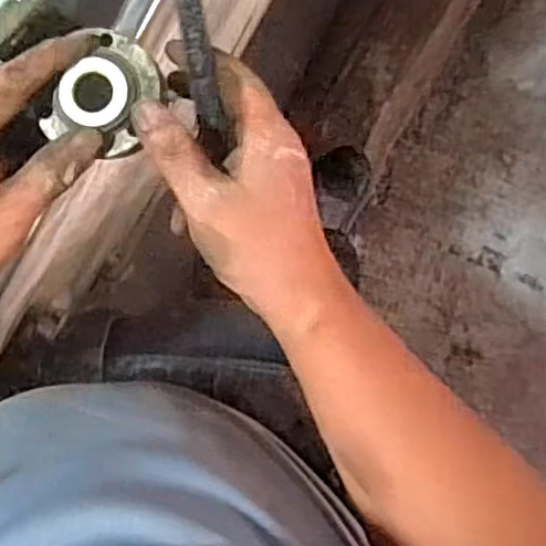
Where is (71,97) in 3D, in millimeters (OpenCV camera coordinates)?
(-102, -89, 359)

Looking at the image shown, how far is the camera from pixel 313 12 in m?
1.094

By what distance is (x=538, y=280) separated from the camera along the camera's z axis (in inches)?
51.00

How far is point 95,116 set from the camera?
0.362m

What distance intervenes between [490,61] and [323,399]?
0.985 meters

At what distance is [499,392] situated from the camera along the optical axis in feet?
4.301

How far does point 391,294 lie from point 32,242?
0.904 metres

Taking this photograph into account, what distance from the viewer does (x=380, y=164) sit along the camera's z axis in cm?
122.8

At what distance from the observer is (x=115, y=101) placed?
1.190ft

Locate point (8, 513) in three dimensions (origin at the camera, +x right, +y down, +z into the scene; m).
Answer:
(-0.104, 0.093, 0.291)

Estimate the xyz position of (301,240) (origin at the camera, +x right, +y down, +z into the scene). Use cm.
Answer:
(1.1, -1.7, 36.4)

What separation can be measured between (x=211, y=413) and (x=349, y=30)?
2.779 feet

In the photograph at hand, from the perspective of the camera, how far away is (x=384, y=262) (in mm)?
1271

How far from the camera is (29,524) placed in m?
0.285

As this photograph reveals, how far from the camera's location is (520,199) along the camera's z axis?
127.5 centimetres
